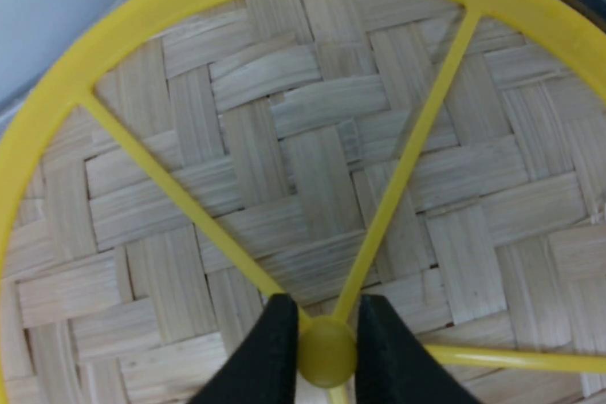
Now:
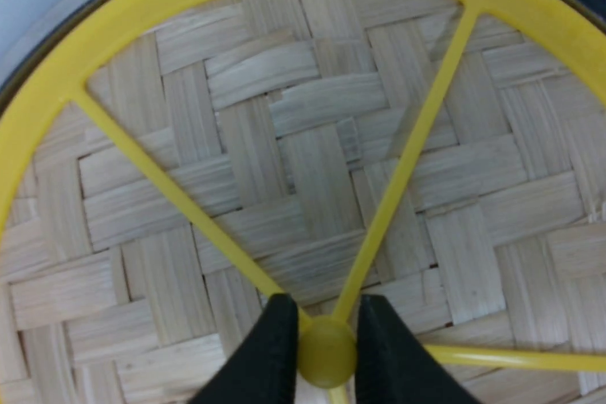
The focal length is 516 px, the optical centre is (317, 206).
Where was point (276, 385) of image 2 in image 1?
on the gripper
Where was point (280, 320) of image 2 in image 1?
on the gripper
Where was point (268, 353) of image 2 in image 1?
on the gripper
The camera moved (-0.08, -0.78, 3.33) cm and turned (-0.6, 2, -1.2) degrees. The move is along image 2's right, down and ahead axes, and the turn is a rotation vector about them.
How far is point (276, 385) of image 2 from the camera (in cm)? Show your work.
In image 1: it moves with the camera, so can't triangulate
Estimated depth ~ 7.9 cm
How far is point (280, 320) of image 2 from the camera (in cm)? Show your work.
In image 1: it moves with the camera, so can't triangulate
Estimated depth ~ 10.1 cm
